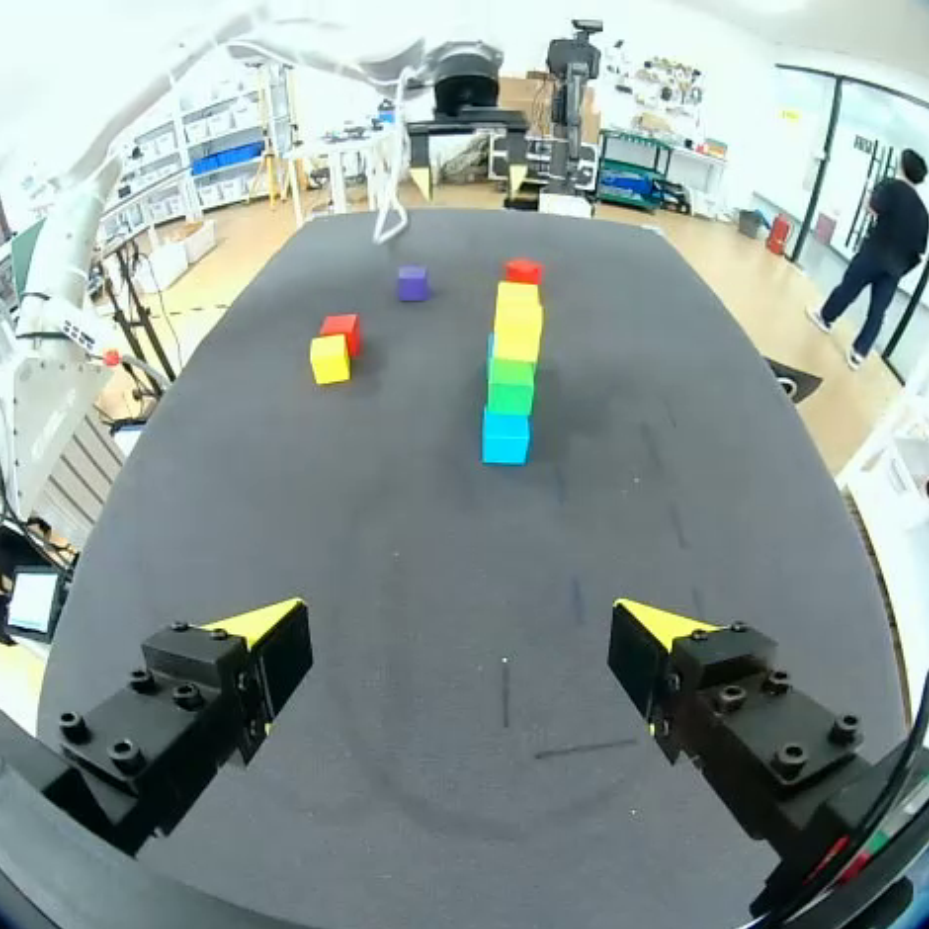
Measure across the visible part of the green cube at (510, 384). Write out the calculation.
Real span ~ 3.6 cm
Opposite edges: (509, 414), (512, 361)
Apparent span = sqrt((512 - 509)**2 + (414 - 361)**2) = 53 px
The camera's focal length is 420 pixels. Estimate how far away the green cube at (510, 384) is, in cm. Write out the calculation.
Depth = focal length * real span / apparent span = 420 * 3.6 / 53 = 28.5 cm
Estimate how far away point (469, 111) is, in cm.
34.3
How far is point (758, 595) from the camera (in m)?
0.232
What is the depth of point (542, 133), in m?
2.710
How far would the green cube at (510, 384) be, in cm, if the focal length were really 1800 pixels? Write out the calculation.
Depth = focal length * real span / apparent span = 1800 * 3.6 / 53 = 122.3 cm
